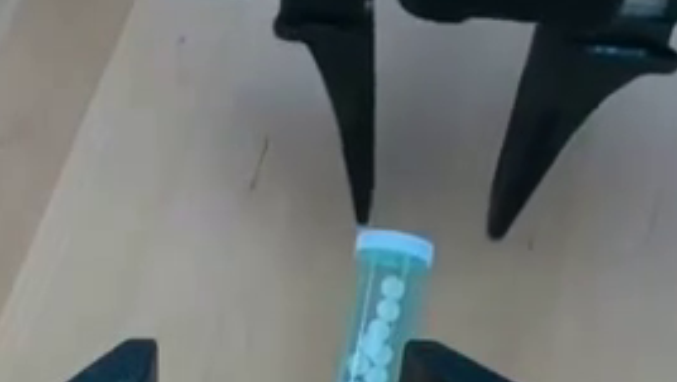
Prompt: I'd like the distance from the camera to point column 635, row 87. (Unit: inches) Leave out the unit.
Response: 12.9

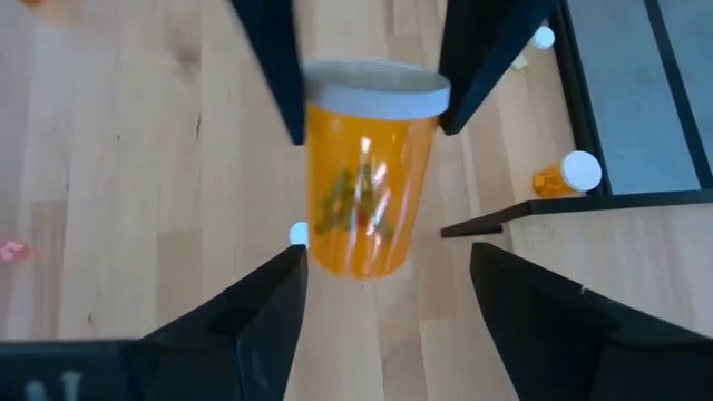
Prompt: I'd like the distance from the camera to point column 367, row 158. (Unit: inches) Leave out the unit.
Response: 4.3

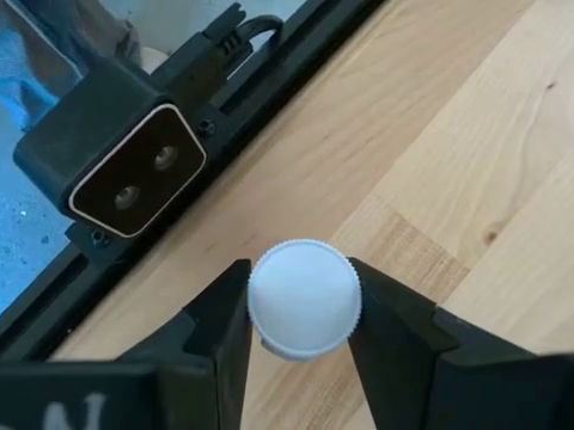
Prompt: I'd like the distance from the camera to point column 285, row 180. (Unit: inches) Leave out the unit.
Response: 6.3

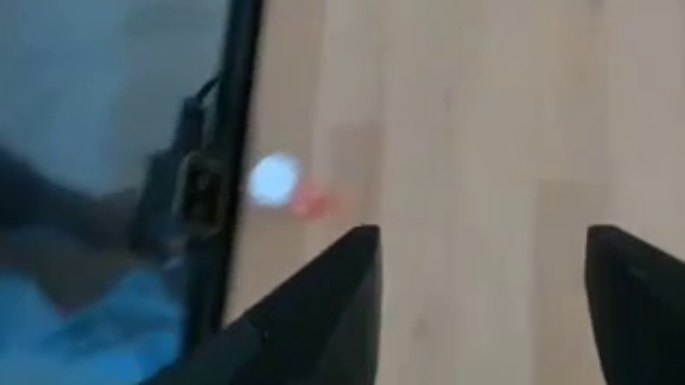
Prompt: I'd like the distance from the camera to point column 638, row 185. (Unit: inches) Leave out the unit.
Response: 14.9

